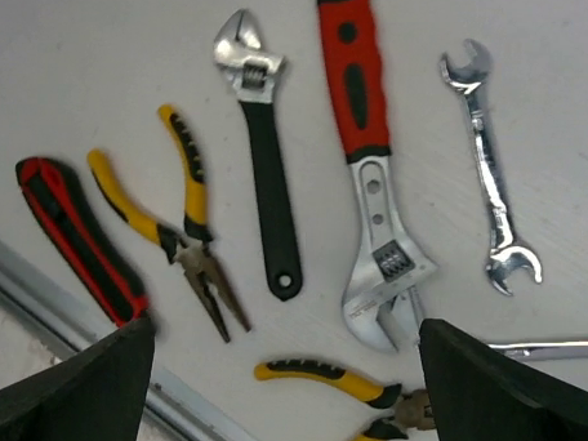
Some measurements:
From the camera's view, would pushing the handle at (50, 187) on its left side make it slide toward the silver wrench at (512, 254)?
[a] yes
[b] no
[a]
Which horizontal direction in the camera image points from the red-handled wrench at (381, 301) toward the handle: right or left?
[a] right
[b] left
[b]
If you sort the silver wrench at (512, 254) and the red-handled wrench at (381, 301) by x ascending, which is at index 0, the silver wrench at (512, 254) or the red-handled wrench at (381, 301)?
[a] the silver wrench
[b] the red-handled wrench
[b]
Printing this photo line by line beginning at the top, would the handle start printing earlier than the silver wrench at (512, 254)?
[a] yes
[b] no
[a]
